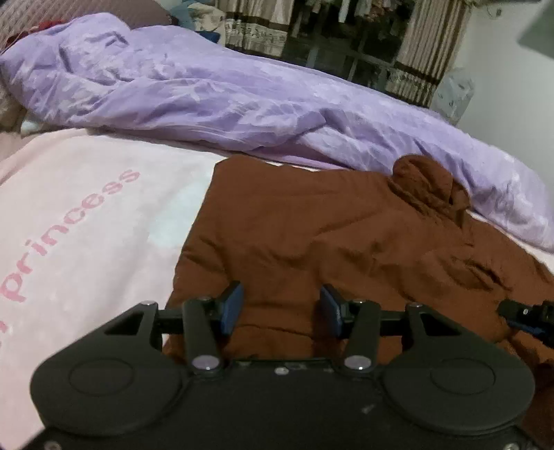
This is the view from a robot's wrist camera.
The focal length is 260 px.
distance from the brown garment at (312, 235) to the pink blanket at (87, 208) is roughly 0.22 meters
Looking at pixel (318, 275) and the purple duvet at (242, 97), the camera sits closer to pixel (318, 275).
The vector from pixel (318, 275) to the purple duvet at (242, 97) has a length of 0.34 meters.
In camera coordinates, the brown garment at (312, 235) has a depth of 0.20 meters.
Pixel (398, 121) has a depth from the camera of 0.53 meters.
